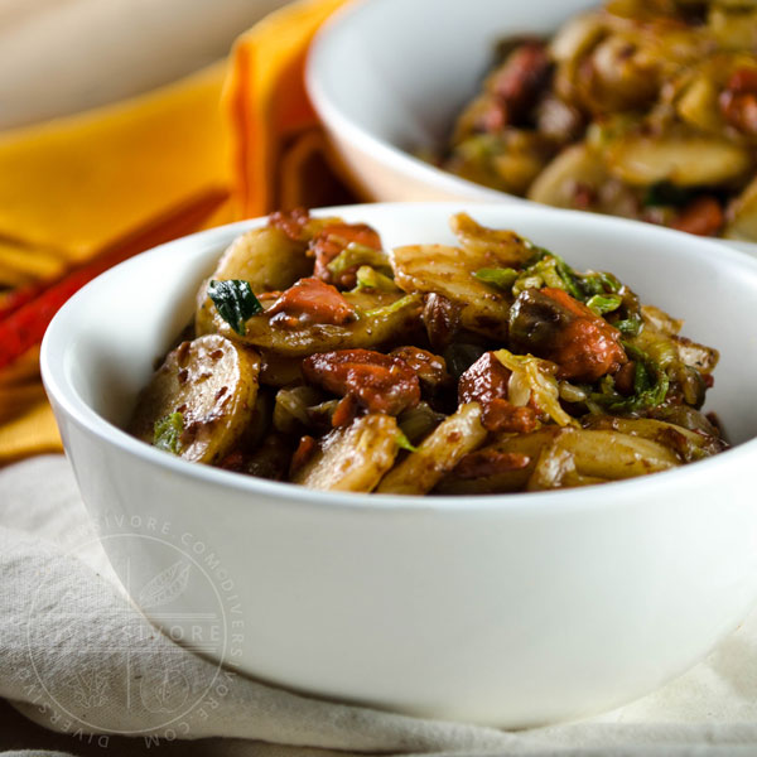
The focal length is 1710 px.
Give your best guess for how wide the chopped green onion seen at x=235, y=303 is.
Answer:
0.008 meters
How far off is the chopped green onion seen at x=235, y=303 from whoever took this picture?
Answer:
0.315 meters
